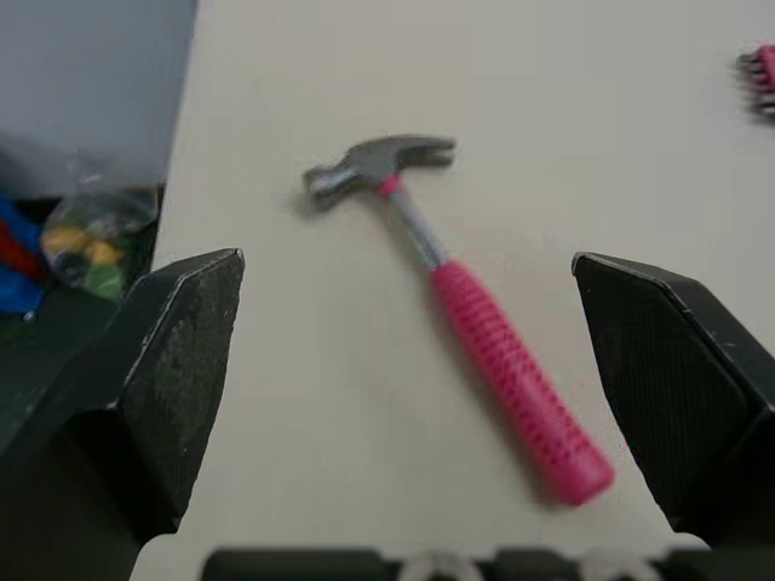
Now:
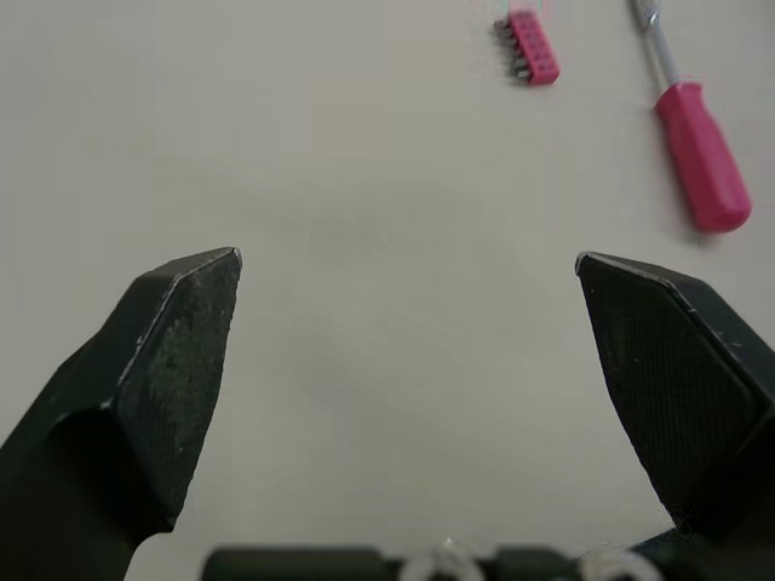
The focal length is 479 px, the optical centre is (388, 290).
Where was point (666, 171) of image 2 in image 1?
out of view
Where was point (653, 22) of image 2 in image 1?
out of view
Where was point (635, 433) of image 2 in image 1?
on the gripper
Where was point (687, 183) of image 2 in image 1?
out of view
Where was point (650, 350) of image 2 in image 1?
on the gripper
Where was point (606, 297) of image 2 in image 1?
on the gripper
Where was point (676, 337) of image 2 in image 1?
on the gripper
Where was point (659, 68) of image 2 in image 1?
out of view
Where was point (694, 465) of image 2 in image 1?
on the gripper
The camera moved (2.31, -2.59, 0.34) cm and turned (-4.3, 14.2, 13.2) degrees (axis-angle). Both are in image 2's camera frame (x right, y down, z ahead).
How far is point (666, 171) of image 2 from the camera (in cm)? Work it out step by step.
Match in image 1: out of view, so can't triangulate
Depth ≈ 25.7 cm
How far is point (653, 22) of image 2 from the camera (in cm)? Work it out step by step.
Match in image 1: out of view, so can't triangulate
Depth ≈ 30.3 cm
